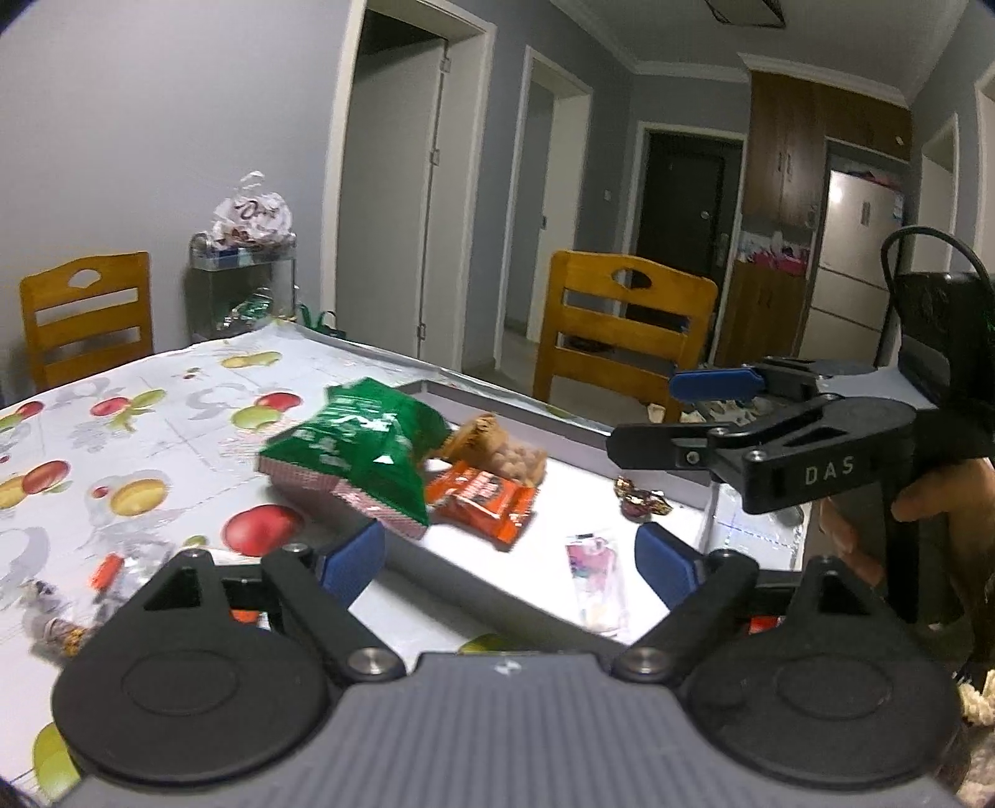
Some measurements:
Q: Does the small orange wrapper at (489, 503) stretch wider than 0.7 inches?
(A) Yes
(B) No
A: (A) Yes
